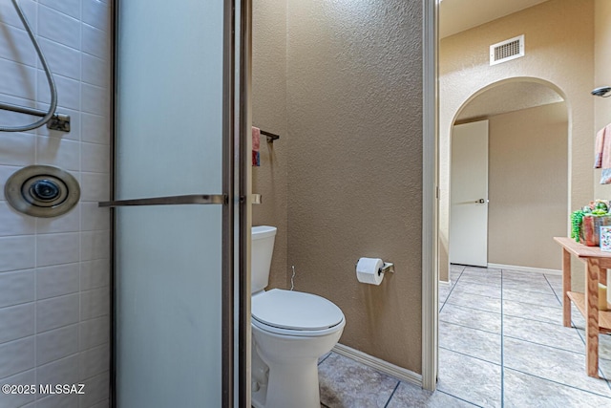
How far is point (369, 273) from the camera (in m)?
1.378
